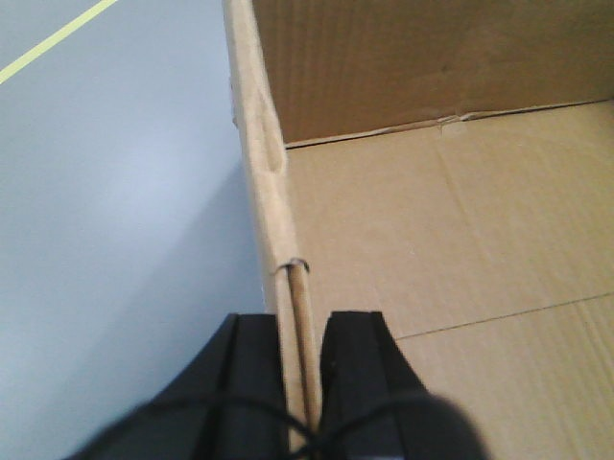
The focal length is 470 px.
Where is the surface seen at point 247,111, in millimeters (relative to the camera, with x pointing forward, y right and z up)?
(121, -12, 25)

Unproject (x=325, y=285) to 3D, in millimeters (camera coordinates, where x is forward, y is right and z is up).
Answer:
(296, 18, -47)

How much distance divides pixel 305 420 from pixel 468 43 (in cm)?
26.4

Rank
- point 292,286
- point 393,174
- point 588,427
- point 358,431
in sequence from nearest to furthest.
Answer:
point 358,431 → point 292,286 → point 588,427 → point 393,174

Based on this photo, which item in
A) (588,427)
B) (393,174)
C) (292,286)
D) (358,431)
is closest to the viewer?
(358,431)

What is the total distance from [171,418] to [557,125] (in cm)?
37.4

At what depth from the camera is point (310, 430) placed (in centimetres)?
8.3

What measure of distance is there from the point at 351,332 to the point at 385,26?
21.0 centimetres

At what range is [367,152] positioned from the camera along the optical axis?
34.5 cm

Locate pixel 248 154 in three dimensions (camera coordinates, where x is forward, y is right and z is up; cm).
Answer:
(11.6, -1.2, 1.3)

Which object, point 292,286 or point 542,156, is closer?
point 292,286

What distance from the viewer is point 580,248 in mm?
317

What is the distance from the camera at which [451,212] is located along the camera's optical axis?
327mm

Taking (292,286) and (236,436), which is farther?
(292,286)

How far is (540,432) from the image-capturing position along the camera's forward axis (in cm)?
26.3

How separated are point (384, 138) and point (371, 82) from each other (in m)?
0.059

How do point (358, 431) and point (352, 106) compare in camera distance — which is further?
point (352, 106)

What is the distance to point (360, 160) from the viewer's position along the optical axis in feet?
1.119

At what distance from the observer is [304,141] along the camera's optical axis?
344 millimetres

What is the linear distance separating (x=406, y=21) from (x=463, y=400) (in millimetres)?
212

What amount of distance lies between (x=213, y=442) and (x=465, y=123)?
0.337 m

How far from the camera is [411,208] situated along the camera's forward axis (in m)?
0.326

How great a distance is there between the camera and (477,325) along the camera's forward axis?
0.290 m
